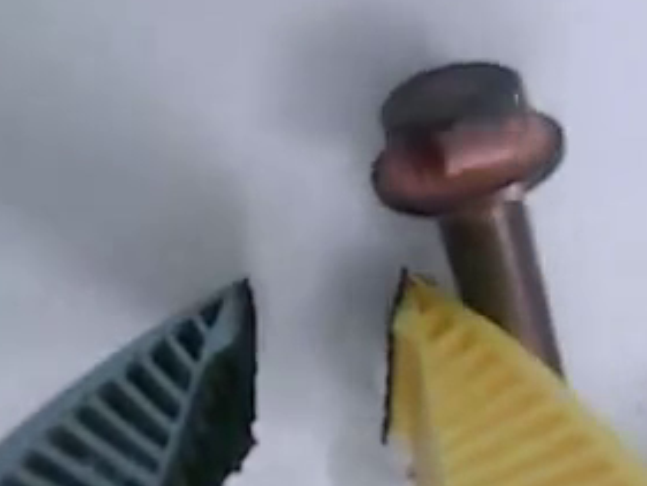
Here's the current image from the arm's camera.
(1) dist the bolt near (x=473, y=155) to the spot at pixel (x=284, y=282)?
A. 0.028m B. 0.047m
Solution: A.
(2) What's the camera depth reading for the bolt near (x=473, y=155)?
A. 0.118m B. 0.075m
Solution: A.
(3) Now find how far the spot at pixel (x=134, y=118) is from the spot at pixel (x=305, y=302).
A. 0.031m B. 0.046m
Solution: A.
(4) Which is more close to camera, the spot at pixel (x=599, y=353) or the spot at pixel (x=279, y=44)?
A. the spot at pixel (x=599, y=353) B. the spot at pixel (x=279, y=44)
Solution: B.
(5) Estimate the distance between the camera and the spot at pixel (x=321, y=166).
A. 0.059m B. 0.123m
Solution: B.
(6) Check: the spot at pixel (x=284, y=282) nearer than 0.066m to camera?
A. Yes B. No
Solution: B.
